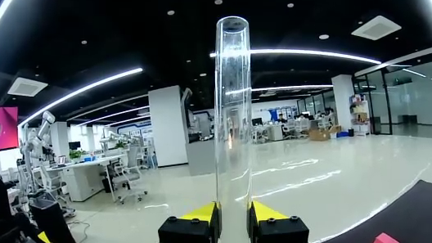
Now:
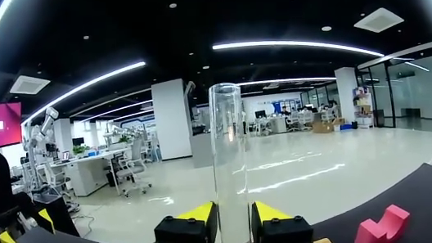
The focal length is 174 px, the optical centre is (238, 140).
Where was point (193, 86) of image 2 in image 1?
[190, 93]
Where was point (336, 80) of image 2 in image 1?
[333, 88]
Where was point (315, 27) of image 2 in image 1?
[312, 35]
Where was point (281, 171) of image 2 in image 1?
[276, 180]
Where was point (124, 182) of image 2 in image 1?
[120, 188]
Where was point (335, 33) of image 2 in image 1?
[332, 41]
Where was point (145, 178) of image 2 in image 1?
[140, 185]
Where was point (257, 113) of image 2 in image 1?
[253, 120]
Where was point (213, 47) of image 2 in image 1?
[210, 55]
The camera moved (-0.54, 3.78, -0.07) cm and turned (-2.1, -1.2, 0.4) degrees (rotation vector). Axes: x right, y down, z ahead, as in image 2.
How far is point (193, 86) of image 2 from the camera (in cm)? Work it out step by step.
In image 1: (190, 93)
Lens distortion: small
Corrected for the turn = (190, 93) rotated by (2.1, 1.2, -0.4) degrees = (193, 87)
Disparity in y = 87 - 86 = 1 px, too small to triangulate
Estimated depth: about 520.6 cm
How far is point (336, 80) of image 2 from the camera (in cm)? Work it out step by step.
In image 1: (333, 88)
Lens distortion: too large to triangulate
Estimated depth: about 524.0 cm
